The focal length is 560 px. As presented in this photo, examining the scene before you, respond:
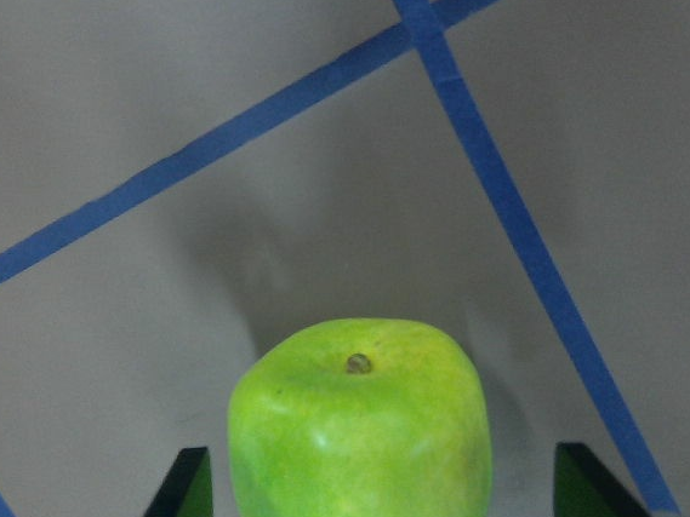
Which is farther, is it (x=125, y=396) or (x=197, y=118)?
(x=125, y=396)

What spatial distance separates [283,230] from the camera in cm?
20.0

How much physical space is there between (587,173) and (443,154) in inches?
1.91

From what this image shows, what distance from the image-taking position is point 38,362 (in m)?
0.215

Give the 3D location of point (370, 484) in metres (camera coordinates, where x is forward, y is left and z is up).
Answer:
(0.149, -0.007, -0.060)

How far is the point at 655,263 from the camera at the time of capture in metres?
0.194

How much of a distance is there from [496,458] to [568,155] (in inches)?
4.45

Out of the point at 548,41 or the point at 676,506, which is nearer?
the point at 548,41

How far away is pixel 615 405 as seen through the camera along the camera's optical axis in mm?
205

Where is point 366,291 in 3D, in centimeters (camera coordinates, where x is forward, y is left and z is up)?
(20.2, -0.8, -1.2)

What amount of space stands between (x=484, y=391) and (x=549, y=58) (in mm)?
117

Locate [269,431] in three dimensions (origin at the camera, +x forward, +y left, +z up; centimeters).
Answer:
(15.7, 2.1, -4.9)

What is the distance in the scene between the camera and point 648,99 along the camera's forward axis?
0.184 meters

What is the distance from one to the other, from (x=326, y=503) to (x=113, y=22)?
0.550 ft

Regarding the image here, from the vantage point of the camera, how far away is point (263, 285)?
0.204 m

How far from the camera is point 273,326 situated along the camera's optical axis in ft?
0.678

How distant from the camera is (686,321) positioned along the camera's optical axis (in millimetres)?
197

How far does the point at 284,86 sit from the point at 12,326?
0.451ft

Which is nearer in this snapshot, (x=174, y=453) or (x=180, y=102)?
(x=180, y=102)

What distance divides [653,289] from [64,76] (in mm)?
217

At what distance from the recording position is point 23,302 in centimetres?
21.0
